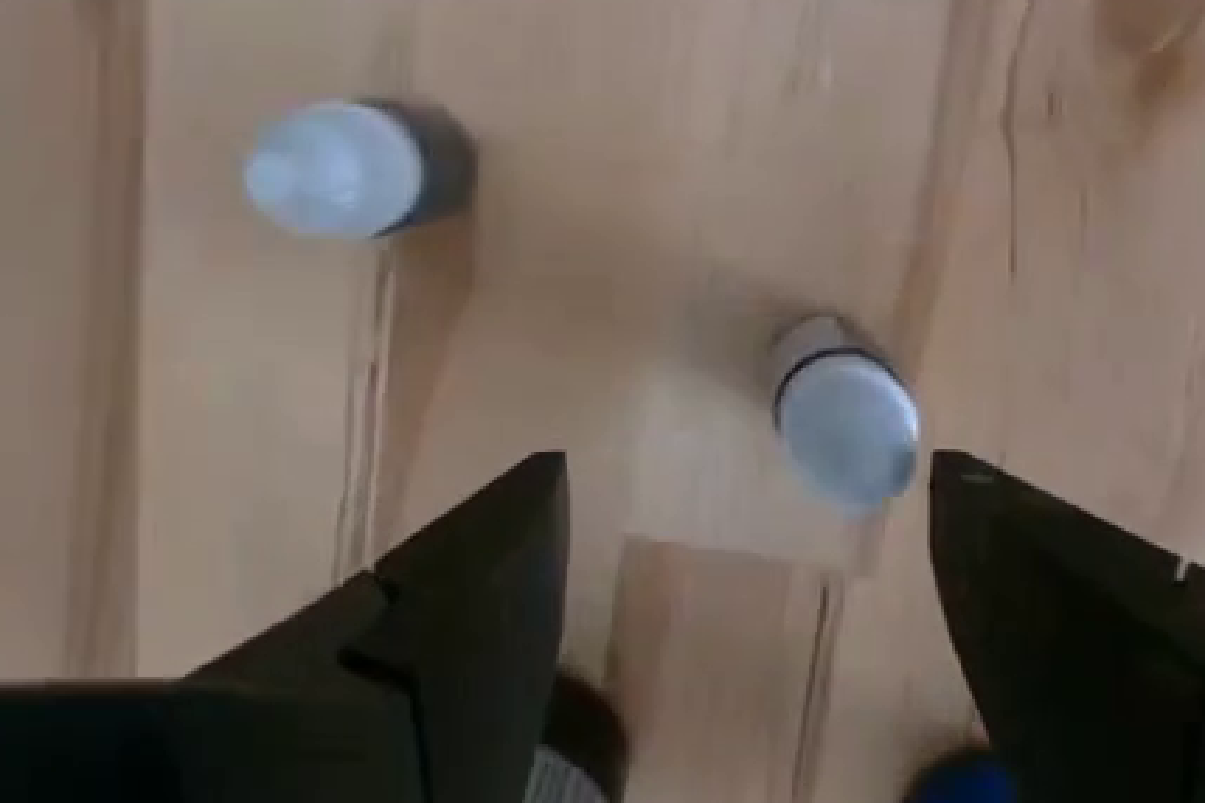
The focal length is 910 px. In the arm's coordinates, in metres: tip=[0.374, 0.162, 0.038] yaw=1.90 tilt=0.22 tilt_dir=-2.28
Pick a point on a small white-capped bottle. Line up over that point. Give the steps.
Small white-capped bottle: at (844, 419)
Spot straight below the gripper: (764, 402)
Error right in the picture ≈ 0.010 m
Error up in the picture ≈ 0.006 m
Picture right, in the arm's axes = (cos(yaw), sin(yaw)) = (cos(1.90), sin(1.90)) = (-0.323, 0.946)
Picture up, in the arm's axes = (-sin(yaw), cos(yaw)) = (-0.946, -0.323)
Move = error right * picture right + error up * picture up = 0.010 * (-0.323, 0.946) + 0.006 * (-0.946, -0.323) = (-0.009, 0.008) m
New position = tip + move = (0.374, 0.162) + (-0.009, 0.008) = (0.365, 0.170) m
Length of the move = sqrt((-0.009)^2 + 0.008^2) = 0.012 m
Lined up already (within 0.02 m)? 0.012 < 0.02, so yes
